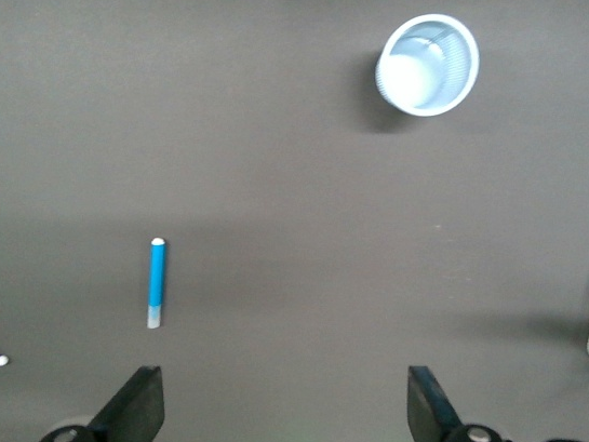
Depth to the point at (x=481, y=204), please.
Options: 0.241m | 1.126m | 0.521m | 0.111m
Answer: 0.521m
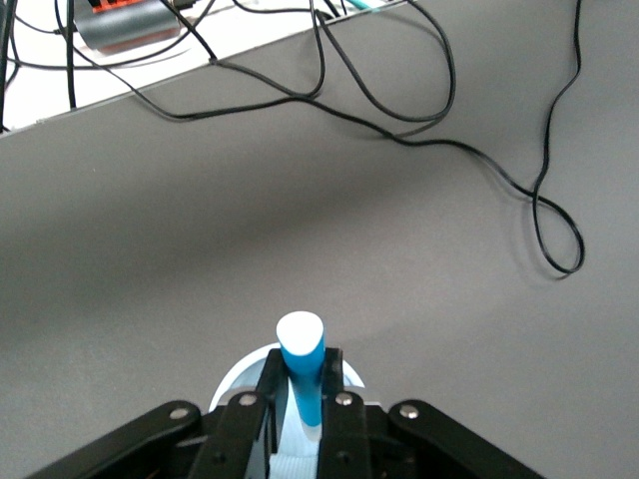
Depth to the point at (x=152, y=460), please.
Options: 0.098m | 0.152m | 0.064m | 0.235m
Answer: 0.098m
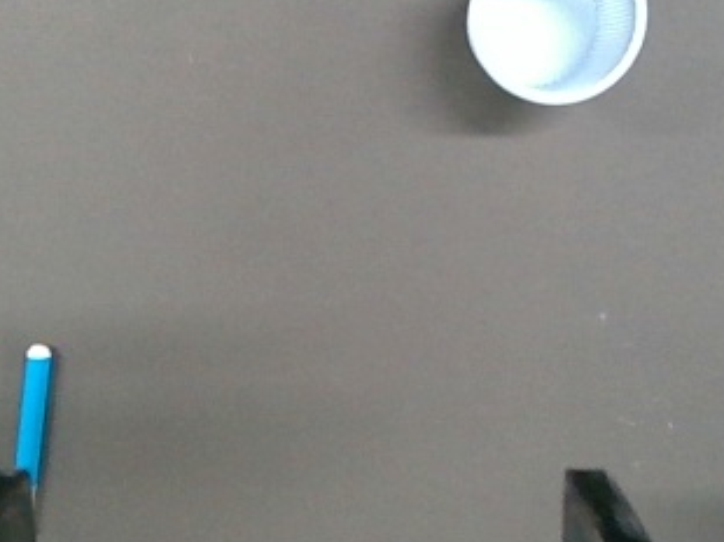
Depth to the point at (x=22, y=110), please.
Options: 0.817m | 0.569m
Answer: 0.569m
